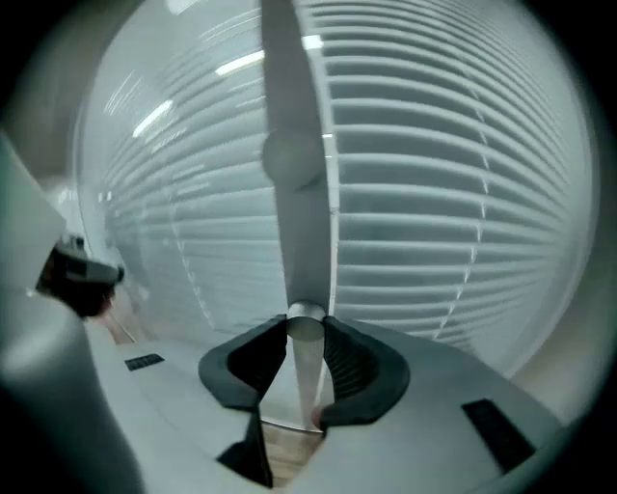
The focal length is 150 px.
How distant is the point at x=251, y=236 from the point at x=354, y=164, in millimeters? Approximately 100 millimeters
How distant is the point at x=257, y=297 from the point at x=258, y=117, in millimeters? Approximately 166 millimeters
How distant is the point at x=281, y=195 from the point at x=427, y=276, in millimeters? Approximately 131 millimeters
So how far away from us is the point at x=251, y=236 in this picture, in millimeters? Approximately 123 millimeters
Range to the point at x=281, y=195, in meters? Approximately 0.085 meters
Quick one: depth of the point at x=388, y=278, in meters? Approximately 0.107 meters
